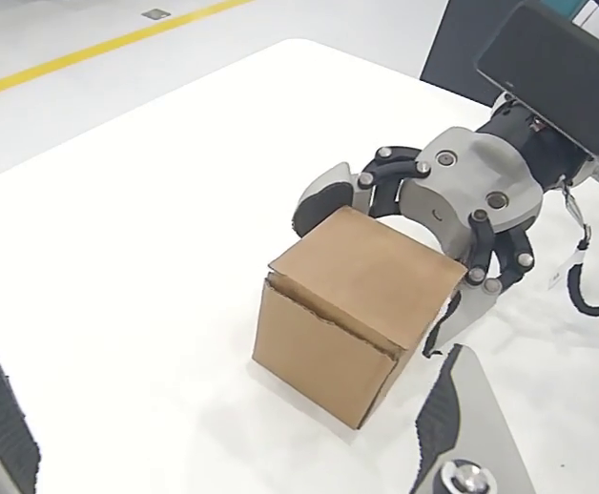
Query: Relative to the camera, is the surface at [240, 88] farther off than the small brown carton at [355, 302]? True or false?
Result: true
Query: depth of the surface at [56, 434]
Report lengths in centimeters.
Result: 23.6 cm
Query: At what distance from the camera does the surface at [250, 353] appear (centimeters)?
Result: 30.5 cm
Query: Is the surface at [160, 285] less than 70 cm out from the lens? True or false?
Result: true
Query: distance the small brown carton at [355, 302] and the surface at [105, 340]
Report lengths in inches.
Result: 6.7 in
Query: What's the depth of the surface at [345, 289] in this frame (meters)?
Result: 0.242 m
